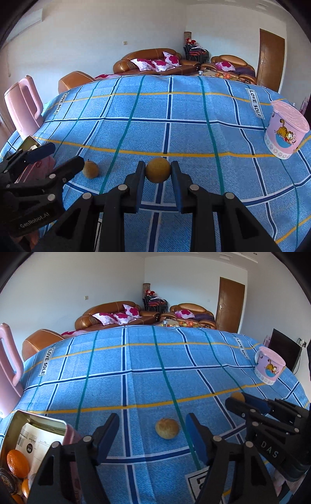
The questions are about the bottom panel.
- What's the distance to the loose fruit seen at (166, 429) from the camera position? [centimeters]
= 12.9
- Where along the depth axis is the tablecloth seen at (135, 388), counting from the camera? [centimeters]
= 20.0
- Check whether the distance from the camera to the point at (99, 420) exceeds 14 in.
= no
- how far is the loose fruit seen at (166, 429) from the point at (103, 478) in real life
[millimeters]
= 98
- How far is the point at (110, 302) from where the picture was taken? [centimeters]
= 231.7
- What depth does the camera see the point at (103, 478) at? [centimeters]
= 9.5
